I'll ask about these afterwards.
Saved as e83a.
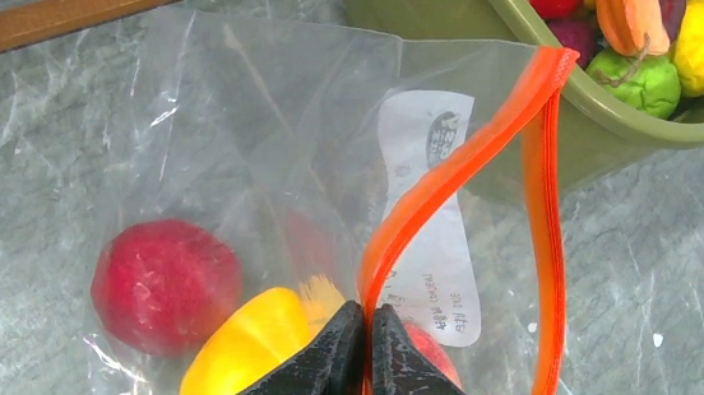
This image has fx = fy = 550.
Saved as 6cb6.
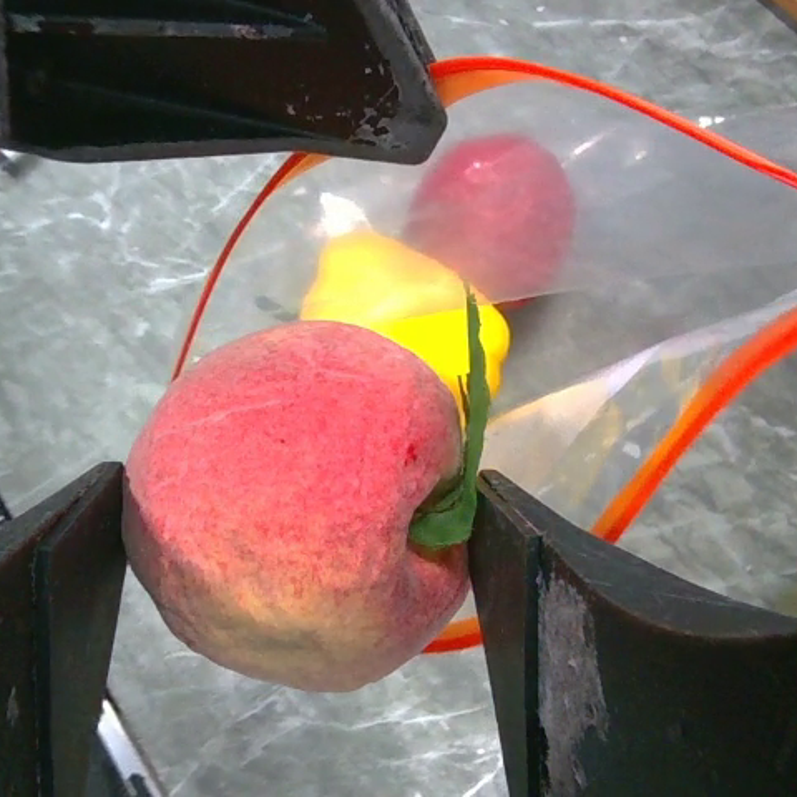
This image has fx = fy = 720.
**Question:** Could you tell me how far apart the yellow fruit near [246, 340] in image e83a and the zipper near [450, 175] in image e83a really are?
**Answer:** About 17.4 cm apart.

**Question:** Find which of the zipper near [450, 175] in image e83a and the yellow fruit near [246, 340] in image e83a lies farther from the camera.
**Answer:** The yellow fruit is more distant.

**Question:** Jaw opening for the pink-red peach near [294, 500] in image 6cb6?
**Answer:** roughly 5.3 cm

